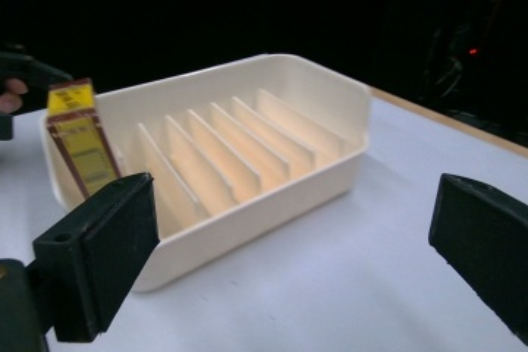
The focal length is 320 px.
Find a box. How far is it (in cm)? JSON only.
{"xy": [82, 138], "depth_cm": 16.2}
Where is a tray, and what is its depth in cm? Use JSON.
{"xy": [263, 198], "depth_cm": 21.7}
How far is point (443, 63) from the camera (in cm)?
163.6
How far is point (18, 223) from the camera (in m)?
0.276
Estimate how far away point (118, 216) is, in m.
0.074
